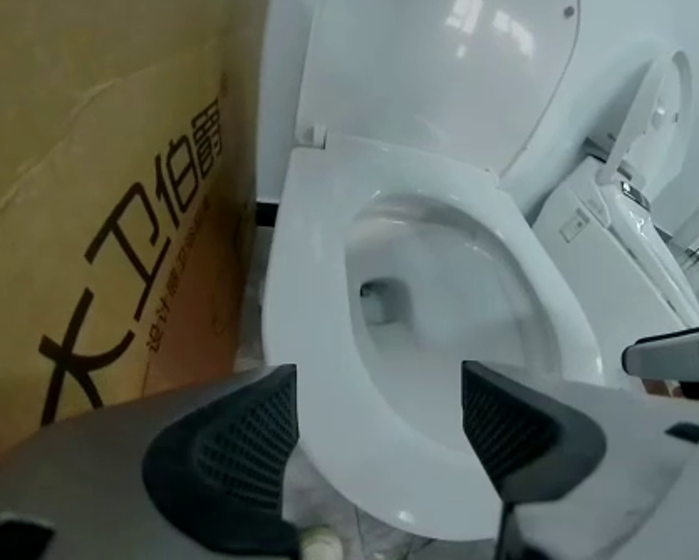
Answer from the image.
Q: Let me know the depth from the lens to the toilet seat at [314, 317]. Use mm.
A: Somewhere near 186 mm.
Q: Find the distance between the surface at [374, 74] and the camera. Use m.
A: Approximately 0.245 m.
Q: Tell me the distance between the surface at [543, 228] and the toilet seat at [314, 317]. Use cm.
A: That's roughly 88.5 cm.
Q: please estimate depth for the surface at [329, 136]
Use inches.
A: I'd estimate 11.6 in.
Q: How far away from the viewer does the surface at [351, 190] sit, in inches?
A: Around 10.3 in.
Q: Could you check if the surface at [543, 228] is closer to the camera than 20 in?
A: No
